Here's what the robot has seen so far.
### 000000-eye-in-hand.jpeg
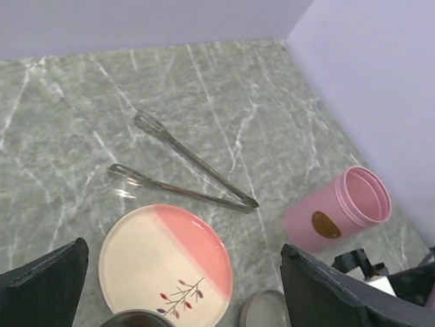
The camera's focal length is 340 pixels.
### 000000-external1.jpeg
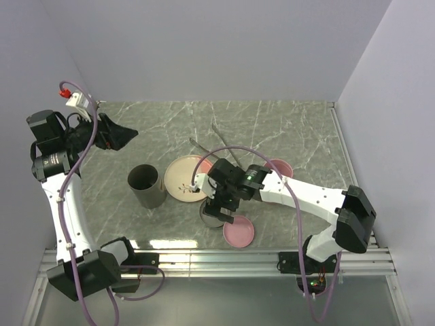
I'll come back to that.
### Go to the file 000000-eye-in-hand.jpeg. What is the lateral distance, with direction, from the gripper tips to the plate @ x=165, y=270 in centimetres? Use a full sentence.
The side offset from the fingertips to the plate @ x=165, y=270 works out to 4.3 cm left.

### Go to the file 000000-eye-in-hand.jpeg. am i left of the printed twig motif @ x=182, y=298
No.

